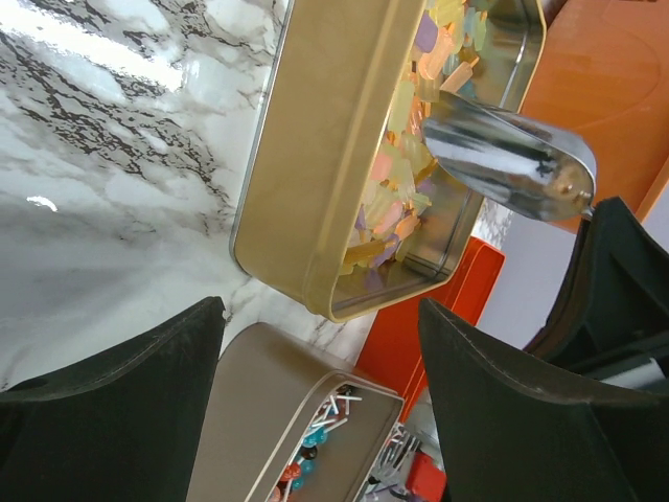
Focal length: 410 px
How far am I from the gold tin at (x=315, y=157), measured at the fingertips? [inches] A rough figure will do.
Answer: roughly 2 in
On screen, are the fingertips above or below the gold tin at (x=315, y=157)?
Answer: below
